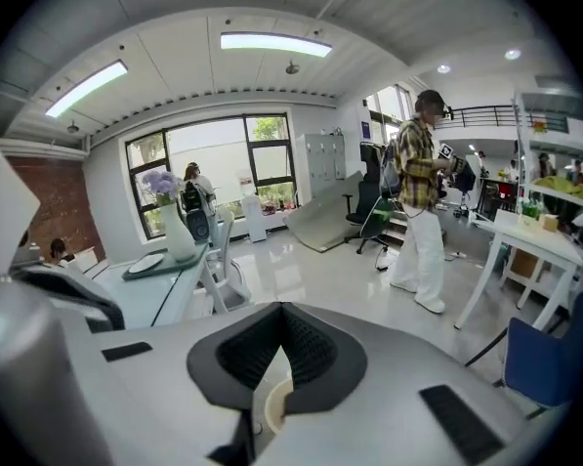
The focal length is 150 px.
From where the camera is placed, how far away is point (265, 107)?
2.40 metres

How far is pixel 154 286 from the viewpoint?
0.32 metres

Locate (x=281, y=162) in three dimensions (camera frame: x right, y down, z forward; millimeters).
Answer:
(-209, -1581, 3126)

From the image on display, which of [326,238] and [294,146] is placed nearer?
[326,238]

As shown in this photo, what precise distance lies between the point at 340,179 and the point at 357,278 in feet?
7.15

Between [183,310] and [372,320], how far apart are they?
3.876 ft

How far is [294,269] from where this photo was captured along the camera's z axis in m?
1.75

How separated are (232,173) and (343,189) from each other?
2254 mm

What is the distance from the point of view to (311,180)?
8.793ft

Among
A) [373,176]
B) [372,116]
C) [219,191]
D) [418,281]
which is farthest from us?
[372,116]

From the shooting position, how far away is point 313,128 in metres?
2.81

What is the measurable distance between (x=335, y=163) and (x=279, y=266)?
2.27 meters

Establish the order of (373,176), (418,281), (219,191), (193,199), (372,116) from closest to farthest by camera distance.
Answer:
(418,281)
(193,199)
(373,176)
(219,191)
(372,116)

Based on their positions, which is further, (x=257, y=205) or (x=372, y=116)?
(x=372, y=116)

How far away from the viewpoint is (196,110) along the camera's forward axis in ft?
6.32

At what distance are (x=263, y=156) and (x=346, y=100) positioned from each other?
226.8 centimetres

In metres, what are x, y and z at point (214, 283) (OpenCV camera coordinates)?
(-0.361, 0.241, 0.624)

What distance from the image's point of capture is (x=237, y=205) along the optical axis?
3023 millimetres

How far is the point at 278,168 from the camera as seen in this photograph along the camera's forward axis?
3141 millimetres

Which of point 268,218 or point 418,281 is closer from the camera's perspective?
point 418,281

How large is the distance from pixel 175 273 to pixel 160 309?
16.8 centimetres

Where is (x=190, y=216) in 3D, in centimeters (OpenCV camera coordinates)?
(-137.2, -22.8, 176.8)

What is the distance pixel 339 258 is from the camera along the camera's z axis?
1.84 meters
